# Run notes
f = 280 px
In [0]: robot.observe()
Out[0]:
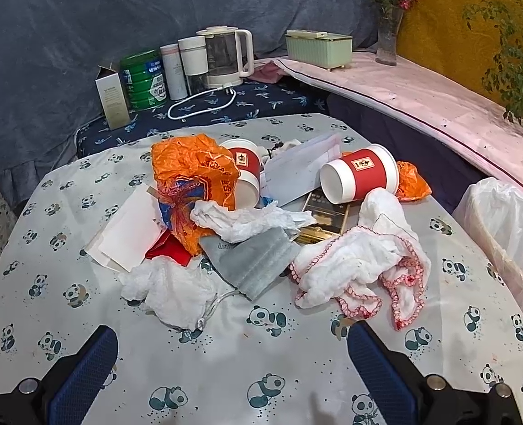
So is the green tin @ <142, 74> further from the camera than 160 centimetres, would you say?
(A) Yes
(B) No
(B) No

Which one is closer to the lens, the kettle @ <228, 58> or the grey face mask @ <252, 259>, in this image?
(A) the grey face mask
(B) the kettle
(A) the grey face mask

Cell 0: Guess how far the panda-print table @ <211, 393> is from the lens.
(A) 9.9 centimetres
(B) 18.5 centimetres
(B) 18.5 centimetres

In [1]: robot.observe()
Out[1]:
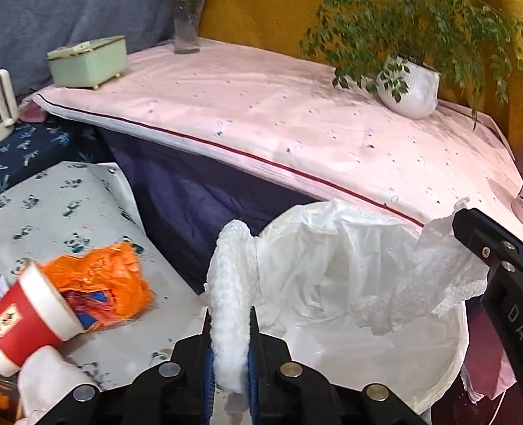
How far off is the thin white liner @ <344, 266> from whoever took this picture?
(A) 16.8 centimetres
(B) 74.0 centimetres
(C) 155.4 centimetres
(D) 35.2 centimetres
(D) 35.2 centimetres

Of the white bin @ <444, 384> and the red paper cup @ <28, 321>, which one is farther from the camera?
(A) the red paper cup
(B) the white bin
(B) the white bin

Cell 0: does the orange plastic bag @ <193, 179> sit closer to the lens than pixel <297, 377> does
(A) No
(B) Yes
(A) No

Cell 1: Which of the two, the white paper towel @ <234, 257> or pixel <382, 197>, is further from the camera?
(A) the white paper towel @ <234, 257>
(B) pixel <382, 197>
(B) pixel <382, 197>

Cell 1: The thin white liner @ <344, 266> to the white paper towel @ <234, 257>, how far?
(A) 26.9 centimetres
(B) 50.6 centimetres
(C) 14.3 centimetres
(A) 26.9 centimetres

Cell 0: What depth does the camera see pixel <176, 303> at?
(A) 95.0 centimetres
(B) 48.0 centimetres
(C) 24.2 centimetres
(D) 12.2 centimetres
(C) 24.2 centimetres

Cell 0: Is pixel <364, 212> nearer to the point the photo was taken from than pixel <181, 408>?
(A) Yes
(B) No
(B) No

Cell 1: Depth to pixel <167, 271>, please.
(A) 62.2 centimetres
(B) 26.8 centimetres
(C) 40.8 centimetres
(B) 26.8 centimetres

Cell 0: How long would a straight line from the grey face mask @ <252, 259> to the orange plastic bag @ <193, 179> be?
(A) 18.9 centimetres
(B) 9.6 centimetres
(B) 9.6 centimetres

